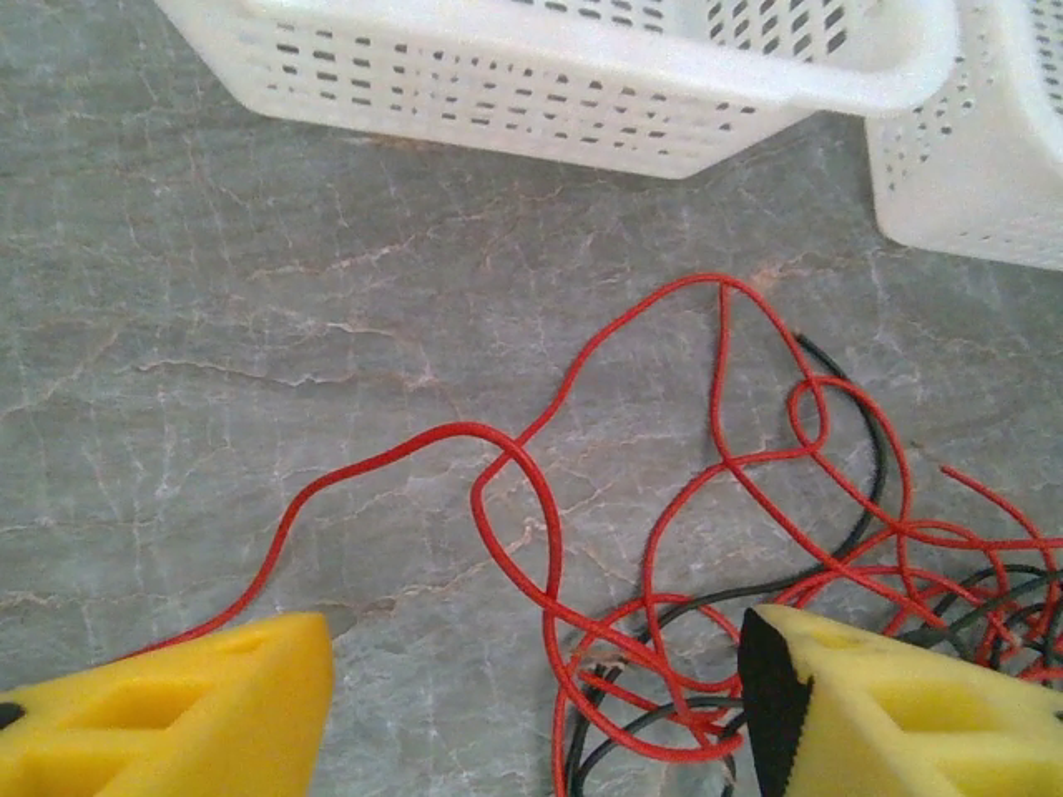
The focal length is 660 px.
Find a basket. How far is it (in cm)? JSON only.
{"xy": [781, 62], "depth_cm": 17.9}
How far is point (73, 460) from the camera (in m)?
0.209
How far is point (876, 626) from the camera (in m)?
0.261
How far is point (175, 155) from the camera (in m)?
0.241
